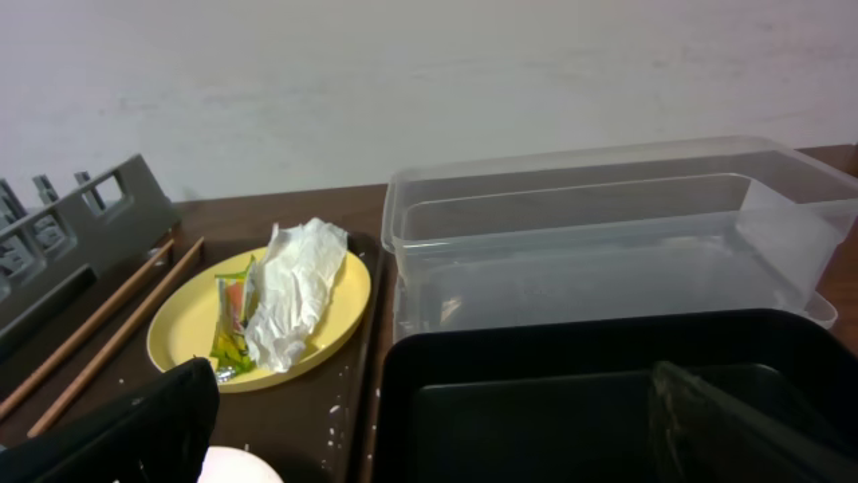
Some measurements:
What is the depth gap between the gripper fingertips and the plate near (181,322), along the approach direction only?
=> 0.240m.
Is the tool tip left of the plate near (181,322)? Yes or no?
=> No.
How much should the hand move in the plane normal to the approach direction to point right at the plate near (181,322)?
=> 0.214m to the left, 0.152m down.
